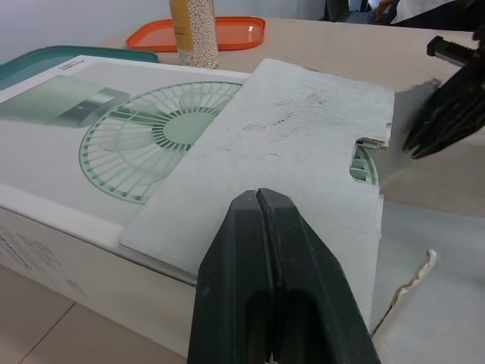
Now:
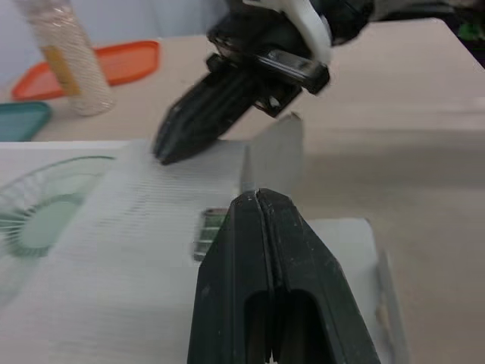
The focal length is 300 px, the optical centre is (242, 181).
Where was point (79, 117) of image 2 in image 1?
hidden
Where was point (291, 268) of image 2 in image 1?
on the gripper
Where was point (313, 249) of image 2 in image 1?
on the gripper
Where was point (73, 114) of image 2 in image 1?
hidden
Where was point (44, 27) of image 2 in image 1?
out of view
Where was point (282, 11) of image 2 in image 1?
out of view
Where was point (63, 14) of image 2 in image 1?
out of view
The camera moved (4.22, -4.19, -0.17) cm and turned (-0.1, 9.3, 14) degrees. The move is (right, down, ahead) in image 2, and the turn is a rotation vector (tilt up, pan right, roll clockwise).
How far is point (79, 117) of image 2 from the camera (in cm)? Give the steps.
Same point in image 1: hidden, so can't triangulate
Depth ≈ 44.9 cm
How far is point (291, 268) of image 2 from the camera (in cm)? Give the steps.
Same point in image 1: it moves with the camera, so can't triangulate
Depth ≈ 6.0 cm
